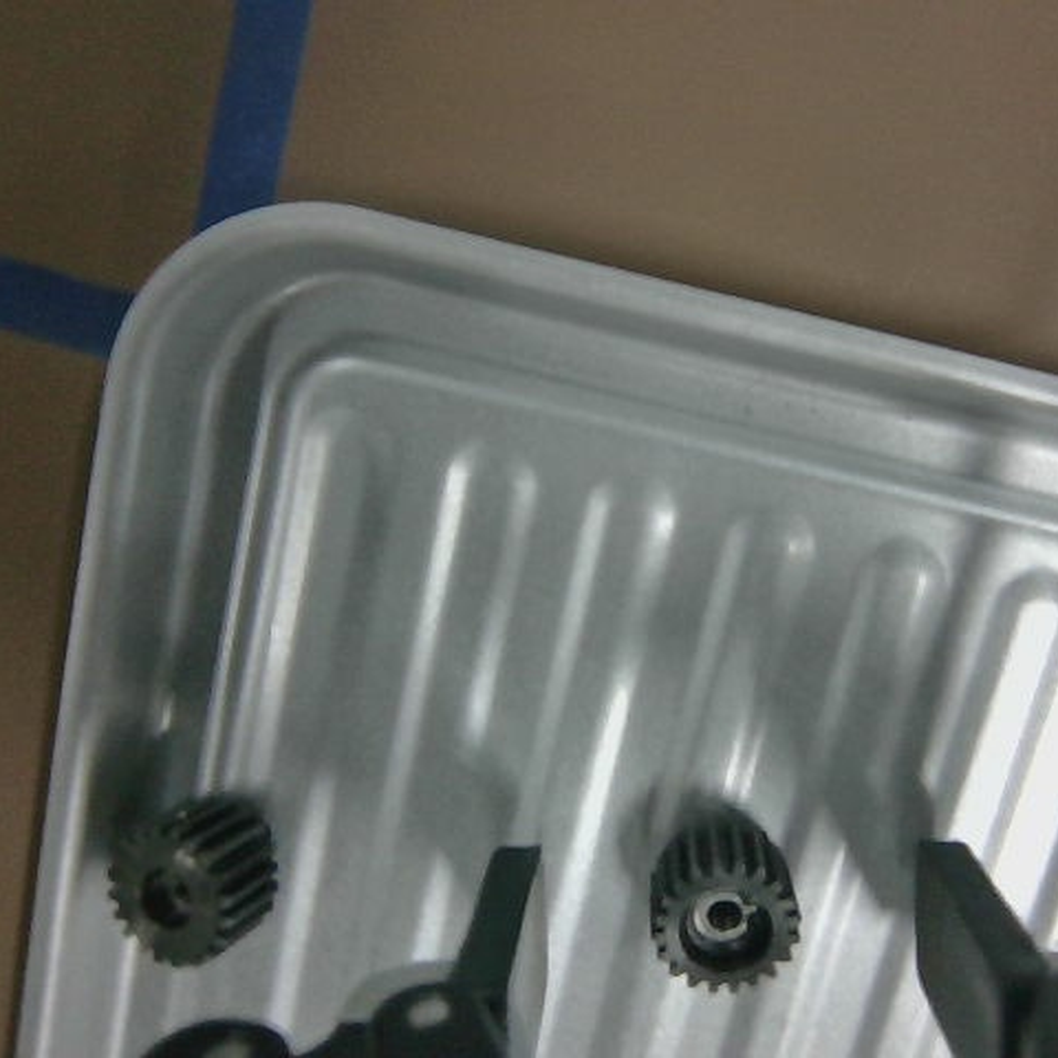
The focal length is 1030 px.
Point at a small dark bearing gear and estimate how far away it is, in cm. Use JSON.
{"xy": [190, 871], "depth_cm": 14.4}
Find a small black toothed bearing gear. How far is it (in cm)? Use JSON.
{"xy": [724, 893], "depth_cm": 14.8}
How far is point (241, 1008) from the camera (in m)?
0.163
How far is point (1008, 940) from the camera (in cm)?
12.3
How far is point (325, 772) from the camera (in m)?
0.155
